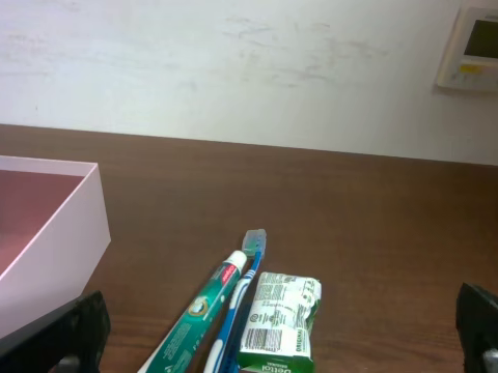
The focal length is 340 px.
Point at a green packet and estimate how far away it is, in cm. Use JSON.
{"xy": [275, 345], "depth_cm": 23.6}
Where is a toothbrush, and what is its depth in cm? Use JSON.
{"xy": [254, 241], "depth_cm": 36.2}
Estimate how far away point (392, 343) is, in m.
0.286
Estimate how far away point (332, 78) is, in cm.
57.3
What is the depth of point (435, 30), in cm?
54.1
